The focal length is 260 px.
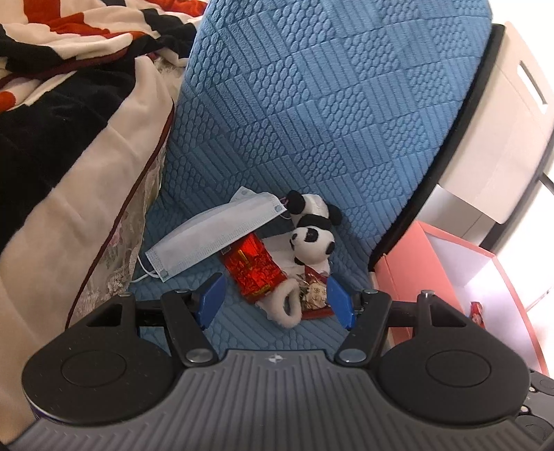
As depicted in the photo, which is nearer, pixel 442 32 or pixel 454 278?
pixel 442 32

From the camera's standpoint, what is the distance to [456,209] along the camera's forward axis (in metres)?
0.753

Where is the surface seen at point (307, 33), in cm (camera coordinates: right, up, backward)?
(3.6, 21.1, -23.9)

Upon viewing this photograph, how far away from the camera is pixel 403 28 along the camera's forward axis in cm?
22.7

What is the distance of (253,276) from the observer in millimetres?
299

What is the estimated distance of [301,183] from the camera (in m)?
0.372

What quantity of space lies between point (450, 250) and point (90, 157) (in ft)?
1.826

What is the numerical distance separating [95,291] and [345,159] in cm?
33.5

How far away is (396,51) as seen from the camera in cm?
24.7

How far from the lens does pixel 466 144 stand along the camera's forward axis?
0.315 metres

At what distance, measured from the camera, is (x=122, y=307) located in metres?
0.079

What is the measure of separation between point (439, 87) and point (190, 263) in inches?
15.43

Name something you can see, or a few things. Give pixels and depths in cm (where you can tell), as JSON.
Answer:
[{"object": "small red-and-gold pouch", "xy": [313, 295], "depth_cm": 31.0}, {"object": "blue textured seat cover", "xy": [312, 121], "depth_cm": 30.4}, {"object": "red foil packet", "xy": [253, 267], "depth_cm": 30.4}, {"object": "pale blue face mask", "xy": [211, 236], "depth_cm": 29.7}, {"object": "black-and-white panda plush", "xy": [313, 229], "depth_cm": 33.3}, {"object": "white fluffy ring", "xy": [286, 309]}]

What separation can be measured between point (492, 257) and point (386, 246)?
1.037 ft

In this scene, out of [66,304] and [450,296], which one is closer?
[66,304]

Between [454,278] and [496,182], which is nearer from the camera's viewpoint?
[496,182]

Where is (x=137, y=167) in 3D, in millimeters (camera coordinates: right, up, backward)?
(-141, 52, -233)

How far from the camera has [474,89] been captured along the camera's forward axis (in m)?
0.258
